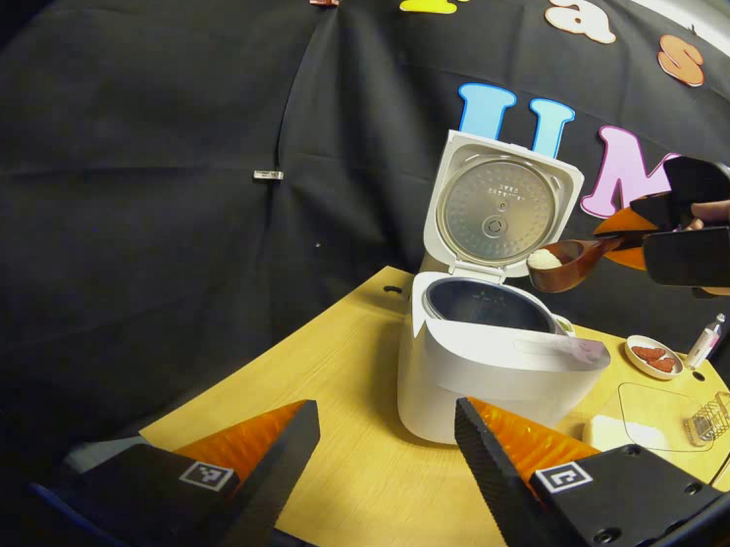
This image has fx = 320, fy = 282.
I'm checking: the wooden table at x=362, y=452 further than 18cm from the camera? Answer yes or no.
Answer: yes
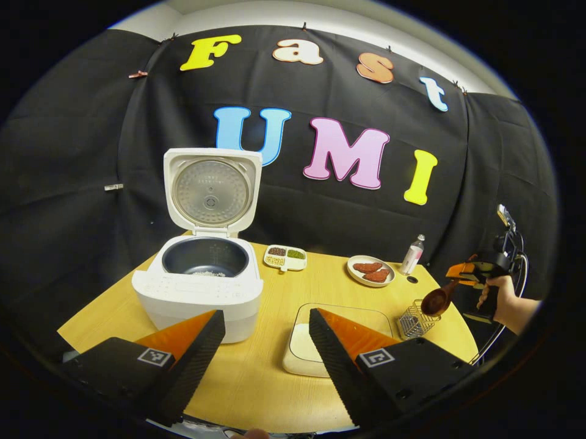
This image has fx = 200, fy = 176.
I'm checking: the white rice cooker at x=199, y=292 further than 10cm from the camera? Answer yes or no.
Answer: yes
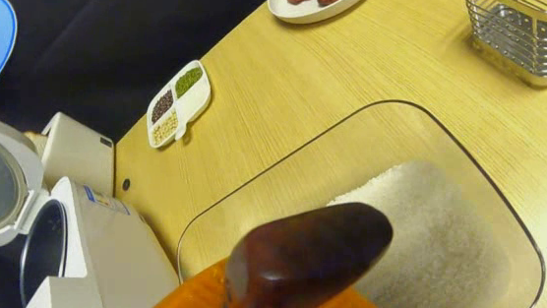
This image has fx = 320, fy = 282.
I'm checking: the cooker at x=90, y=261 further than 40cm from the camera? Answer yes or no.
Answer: no
